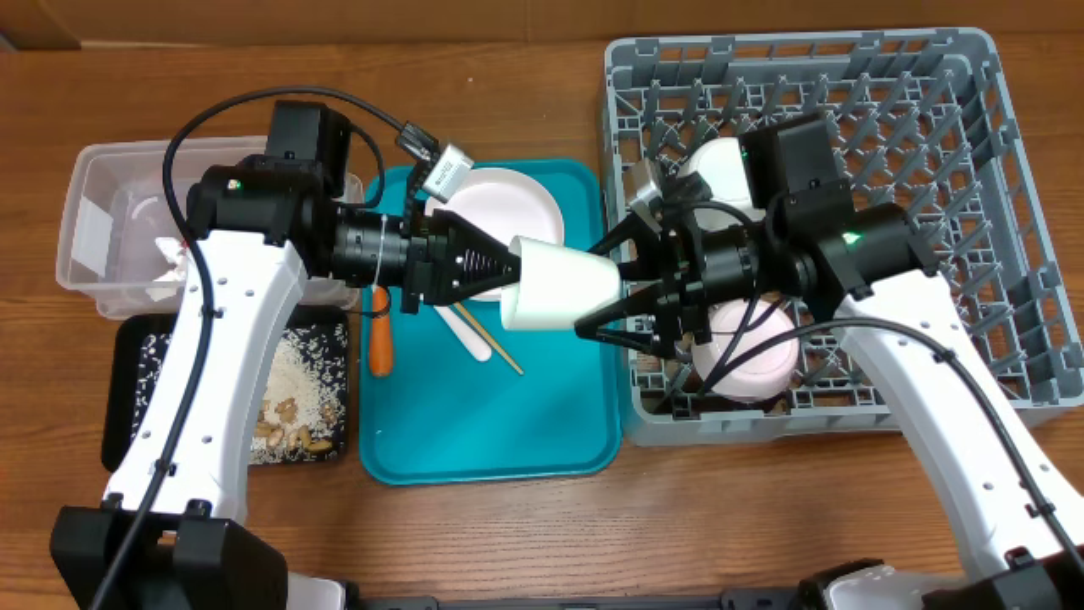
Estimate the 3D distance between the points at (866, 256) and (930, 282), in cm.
4.1
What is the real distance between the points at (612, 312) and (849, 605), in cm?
32.3
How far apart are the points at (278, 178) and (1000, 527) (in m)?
0.472
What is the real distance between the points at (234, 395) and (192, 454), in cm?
4.0
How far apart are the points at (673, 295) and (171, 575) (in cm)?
36.3
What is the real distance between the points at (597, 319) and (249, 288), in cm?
24.9
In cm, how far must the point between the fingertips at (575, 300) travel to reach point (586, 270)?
3.7
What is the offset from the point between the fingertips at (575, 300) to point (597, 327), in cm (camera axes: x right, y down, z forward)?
1.5, 2.1, -3.5
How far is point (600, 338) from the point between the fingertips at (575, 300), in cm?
4.4
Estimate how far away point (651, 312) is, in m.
0.562
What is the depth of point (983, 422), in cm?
43.6
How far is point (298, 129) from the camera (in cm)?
57.1
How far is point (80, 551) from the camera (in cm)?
39.1
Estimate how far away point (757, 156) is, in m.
0.569
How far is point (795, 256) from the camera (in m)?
0.512
